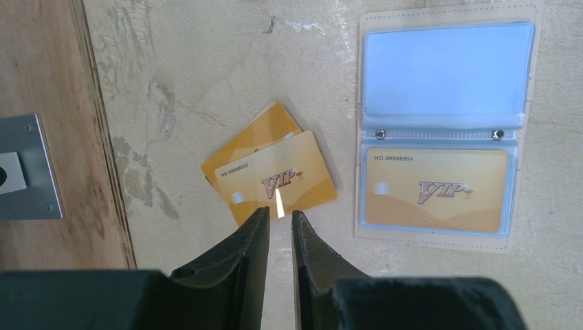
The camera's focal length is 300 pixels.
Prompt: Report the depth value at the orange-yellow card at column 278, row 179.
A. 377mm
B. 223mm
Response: B. 223mm

